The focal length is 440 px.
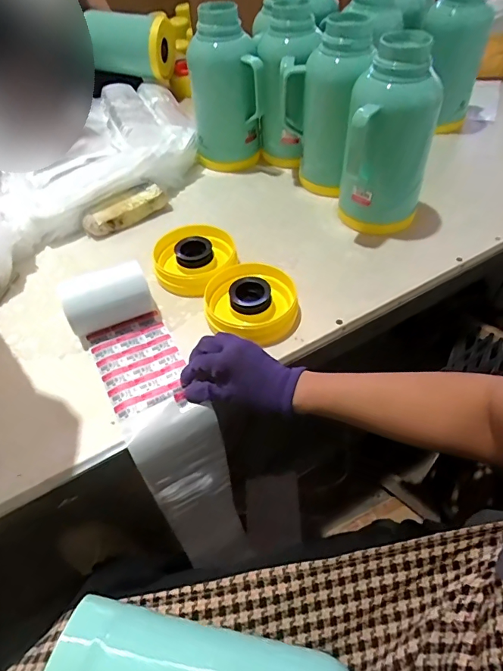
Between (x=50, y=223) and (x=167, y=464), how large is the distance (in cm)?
46.1

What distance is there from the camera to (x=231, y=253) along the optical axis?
2.262 feet

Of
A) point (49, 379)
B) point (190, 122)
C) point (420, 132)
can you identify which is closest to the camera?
point (49, 379)

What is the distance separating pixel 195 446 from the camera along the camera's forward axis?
0.555m

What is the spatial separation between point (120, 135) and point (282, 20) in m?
0.348

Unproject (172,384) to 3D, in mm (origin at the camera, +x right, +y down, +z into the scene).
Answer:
(-101, 62, 557)

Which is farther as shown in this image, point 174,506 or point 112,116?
point 112,116

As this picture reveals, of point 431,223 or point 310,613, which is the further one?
point 431,223

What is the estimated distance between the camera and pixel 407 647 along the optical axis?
33.3 centimetres

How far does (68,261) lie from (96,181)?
16.1 centimetres

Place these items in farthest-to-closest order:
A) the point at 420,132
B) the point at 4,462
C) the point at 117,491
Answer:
the point at 117,491 → the point at 420,132 → the point at 4,462

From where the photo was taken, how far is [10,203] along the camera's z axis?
2.387 ft

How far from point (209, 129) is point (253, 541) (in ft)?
2.655

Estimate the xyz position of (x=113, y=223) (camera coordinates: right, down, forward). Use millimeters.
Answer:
(-238, -192, 749)

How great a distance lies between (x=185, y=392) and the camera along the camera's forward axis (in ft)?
1.767

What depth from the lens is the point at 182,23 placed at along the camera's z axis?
53.04 inches

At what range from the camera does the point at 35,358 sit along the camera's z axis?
0.597 m

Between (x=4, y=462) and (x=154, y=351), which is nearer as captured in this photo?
(x=4, y=462)

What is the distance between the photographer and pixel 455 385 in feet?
1.477

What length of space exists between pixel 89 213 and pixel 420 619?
72.4 cm

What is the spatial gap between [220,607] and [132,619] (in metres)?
0.082

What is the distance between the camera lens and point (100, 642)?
29.0 centimetres

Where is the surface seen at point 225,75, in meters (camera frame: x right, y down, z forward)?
(-0.044, -0.434, 0.726)
